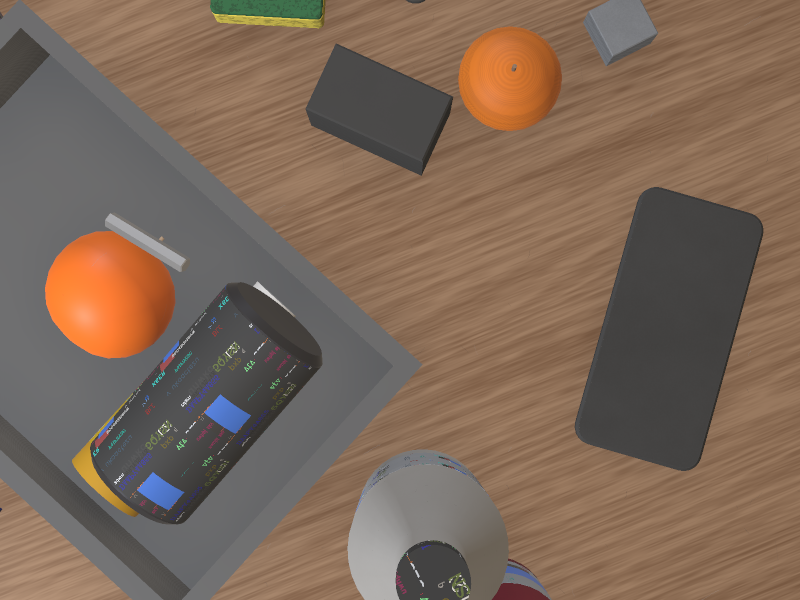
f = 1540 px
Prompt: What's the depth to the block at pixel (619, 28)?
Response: ~89.5 cm

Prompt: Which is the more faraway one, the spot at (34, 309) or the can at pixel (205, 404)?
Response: The spot at (34, 309)

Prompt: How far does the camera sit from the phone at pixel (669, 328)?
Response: ~90.9 cm

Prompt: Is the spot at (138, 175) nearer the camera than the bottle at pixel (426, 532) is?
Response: No

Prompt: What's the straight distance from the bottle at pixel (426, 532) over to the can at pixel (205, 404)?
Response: ~17.8 cm

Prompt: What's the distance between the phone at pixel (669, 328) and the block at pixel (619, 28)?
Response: ~17.8 cm

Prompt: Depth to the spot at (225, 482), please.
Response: ~91.0 cm

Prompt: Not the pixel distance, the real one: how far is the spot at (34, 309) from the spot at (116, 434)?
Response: ~14.4 cm

